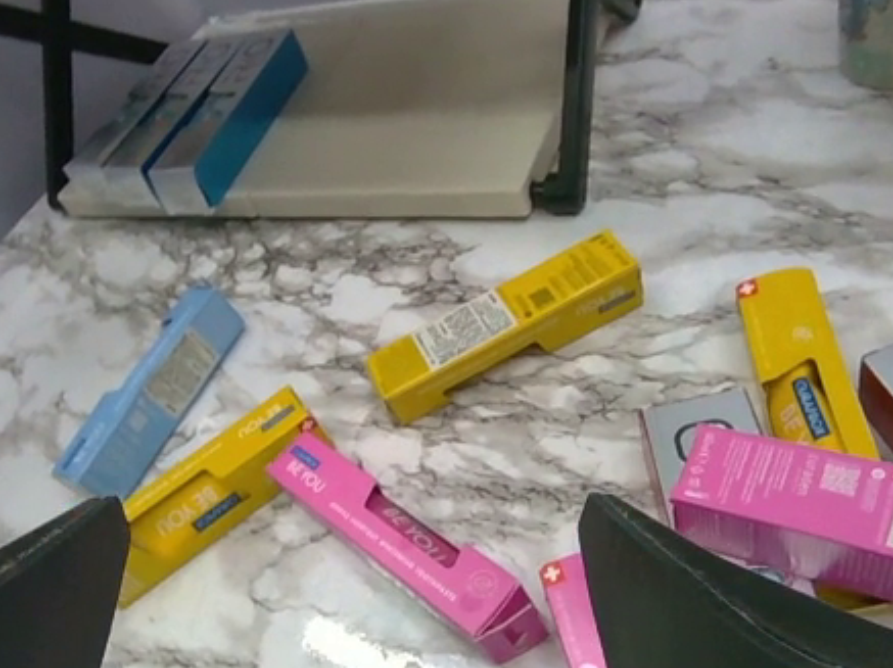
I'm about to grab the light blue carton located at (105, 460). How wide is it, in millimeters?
44 millimeters

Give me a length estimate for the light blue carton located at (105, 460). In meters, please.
0.158 meters

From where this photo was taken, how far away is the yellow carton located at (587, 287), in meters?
0.438 meters

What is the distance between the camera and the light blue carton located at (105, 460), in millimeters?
502 millimeters

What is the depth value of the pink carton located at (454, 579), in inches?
14.3 inches

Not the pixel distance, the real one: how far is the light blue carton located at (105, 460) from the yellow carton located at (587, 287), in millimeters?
309 millimeters

